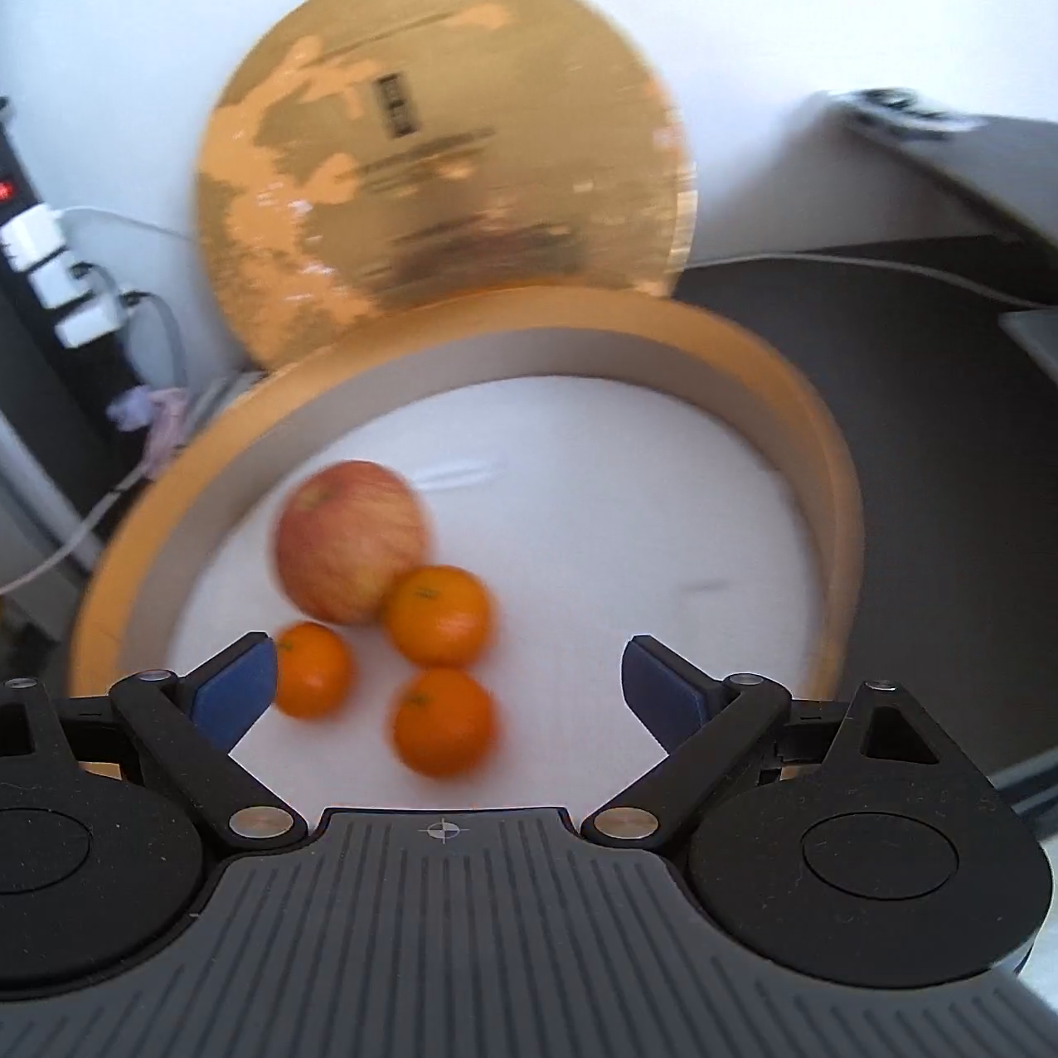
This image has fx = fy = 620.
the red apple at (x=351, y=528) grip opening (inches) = 3.1
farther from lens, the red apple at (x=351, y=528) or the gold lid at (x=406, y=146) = gold lid
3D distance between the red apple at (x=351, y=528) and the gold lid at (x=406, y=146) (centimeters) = 28.0
